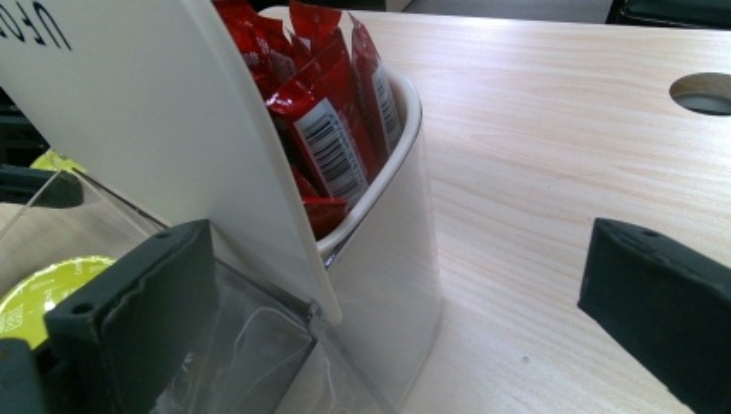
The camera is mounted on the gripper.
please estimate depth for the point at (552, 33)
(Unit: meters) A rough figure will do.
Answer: about 0.35 m
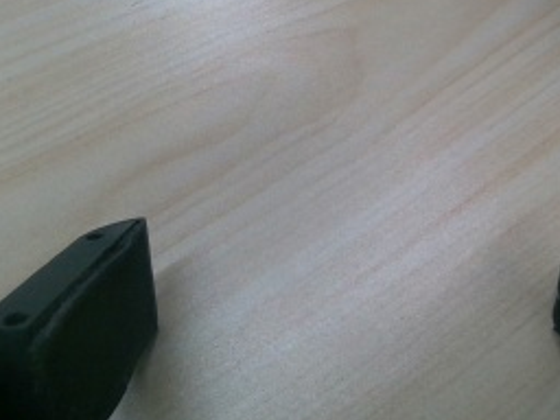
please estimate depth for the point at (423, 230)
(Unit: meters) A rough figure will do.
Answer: about 0.11 m
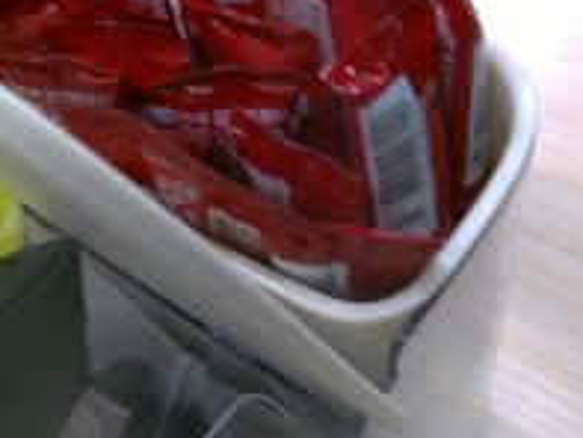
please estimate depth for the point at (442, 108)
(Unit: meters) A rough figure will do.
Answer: about 0.12 m
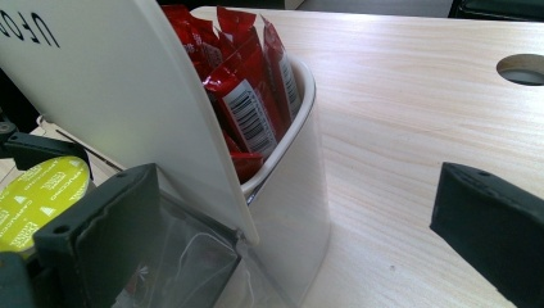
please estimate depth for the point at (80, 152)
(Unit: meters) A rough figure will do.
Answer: about 0.15 m
